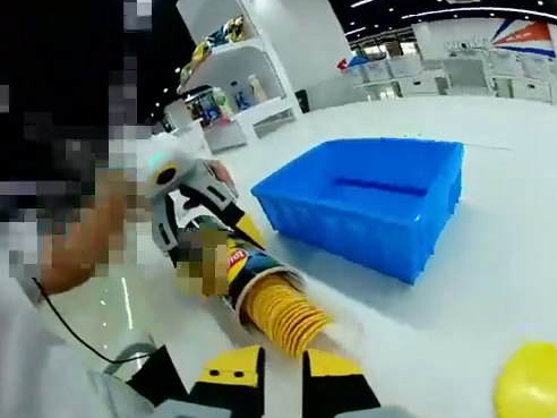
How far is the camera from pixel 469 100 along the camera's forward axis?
1.993ft

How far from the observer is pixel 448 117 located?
511mm

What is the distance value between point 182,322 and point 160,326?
4.1 centimetres

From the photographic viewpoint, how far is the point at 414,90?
1.85 metres

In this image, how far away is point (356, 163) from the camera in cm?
35.2

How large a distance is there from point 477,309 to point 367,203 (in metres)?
0.21

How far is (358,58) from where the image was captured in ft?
7.26

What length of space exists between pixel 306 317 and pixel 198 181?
200mm

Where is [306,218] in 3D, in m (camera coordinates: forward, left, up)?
(0.252, -0.029, -0.009)

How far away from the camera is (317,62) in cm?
247.6

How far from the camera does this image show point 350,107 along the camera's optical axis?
1078mm

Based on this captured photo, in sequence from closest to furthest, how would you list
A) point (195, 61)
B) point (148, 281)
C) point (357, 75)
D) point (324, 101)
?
1. point (148, 281)
2. point (195, 61)
3. point (324, 101)
4. point (357, 75)

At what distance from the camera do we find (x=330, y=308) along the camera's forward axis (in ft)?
0.64

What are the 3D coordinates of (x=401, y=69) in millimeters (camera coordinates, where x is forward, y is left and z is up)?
(1911, -1225, 1465)

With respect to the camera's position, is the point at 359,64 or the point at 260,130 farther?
the point at 359,64

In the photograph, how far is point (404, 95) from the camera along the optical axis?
1982 mm

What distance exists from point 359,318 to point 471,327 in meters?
0.10

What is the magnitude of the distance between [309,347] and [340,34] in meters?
3.76

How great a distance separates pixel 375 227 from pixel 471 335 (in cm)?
11.8

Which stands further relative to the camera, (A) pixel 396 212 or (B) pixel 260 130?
(B) pixel 260 130

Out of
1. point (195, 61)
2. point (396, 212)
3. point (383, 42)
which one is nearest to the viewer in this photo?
point (396, 212)

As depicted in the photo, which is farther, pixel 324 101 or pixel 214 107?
pixel 324 101

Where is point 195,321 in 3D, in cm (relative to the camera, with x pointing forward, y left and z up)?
(24.6, 9.9, -12.9)
